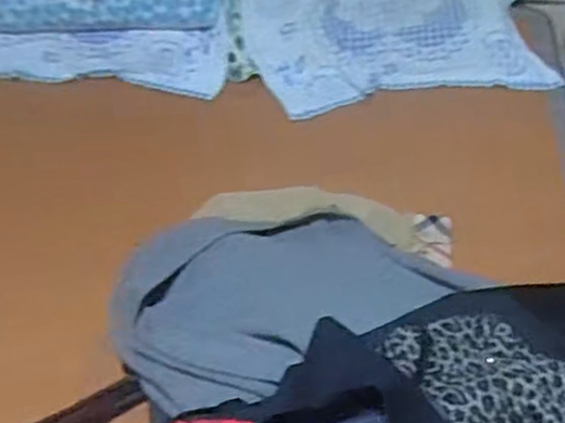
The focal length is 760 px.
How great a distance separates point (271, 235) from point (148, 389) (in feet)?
0.894

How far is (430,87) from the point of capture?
153.4 cm

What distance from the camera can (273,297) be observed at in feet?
3.192

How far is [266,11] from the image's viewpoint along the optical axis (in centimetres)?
160.7

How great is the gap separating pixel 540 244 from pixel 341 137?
48.9 centimetres

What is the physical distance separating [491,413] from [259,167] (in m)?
1.015

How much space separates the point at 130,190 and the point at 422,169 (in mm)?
614

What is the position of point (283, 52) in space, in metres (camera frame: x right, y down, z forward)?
(0.003, -0.324, 1.568)

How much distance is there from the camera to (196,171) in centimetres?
165.8

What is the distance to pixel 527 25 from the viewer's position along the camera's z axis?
1.663m

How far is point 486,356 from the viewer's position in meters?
0.801

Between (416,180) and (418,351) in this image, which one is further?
(416,180)

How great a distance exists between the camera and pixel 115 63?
5.166 feet

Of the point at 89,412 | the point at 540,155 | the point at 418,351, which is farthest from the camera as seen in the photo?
the point at 540,155

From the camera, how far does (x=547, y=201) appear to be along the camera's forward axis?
1.555 meters

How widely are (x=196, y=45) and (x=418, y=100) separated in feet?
1.523

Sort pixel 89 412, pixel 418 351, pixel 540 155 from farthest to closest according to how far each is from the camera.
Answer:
pixel 540 155, pixel 89 412, pixel 418 351

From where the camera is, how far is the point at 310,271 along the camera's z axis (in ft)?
3.298

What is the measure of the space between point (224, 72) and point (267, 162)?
0.217 m

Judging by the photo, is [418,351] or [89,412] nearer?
[418,351]

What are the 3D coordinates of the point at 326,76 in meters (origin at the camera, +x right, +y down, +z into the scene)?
(0.091, -0.275, 1.551)

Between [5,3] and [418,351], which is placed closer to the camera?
[418,351]

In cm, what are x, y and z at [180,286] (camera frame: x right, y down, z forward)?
(-12.7, 9.7, 99.9)
